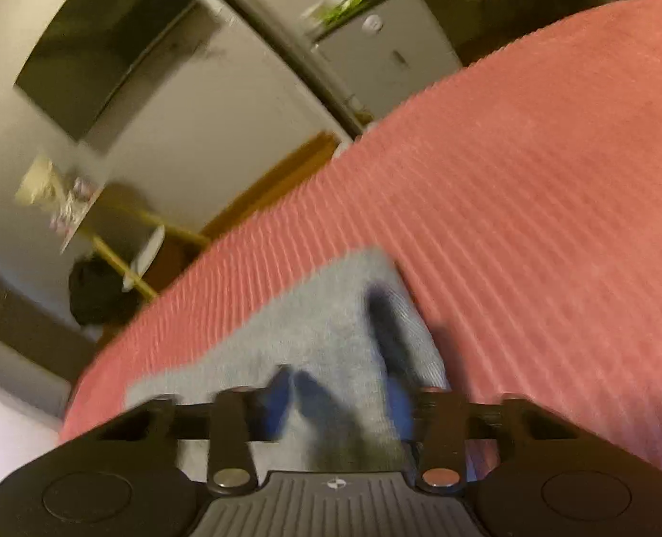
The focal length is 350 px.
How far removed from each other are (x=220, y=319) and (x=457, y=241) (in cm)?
28.0

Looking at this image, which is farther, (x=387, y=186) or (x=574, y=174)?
(x=387, y=186)

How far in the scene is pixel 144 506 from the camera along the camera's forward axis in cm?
4.4

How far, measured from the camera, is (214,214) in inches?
74.42

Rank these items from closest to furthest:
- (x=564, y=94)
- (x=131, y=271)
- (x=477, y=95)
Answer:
(x=564, y=94) → (x=477, y=95) → (x=131, y=271)

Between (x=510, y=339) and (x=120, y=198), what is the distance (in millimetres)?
2018

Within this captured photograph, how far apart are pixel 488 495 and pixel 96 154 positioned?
203.1 cm

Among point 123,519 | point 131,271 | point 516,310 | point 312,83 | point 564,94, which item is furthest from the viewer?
point 131,271

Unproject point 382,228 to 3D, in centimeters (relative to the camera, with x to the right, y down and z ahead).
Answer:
(4.6, -3.6, 31.9)

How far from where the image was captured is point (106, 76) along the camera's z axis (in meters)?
1.193

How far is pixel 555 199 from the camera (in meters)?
0.222

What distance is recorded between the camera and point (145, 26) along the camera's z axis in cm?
109.8

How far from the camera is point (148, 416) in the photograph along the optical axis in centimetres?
7.6

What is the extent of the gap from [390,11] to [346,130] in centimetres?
55.9

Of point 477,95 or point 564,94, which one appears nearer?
point 564,94

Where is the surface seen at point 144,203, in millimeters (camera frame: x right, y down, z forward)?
(-1022, -371, 1754)

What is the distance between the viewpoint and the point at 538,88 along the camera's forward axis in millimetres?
297

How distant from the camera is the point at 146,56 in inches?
49.51

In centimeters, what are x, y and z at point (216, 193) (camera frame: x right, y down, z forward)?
(-60.6, -40.5, 180.1)

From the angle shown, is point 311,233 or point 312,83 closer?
point 311,233

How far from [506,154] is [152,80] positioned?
5.437ft

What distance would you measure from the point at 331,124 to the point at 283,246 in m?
1.139

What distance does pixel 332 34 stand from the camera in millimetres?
984
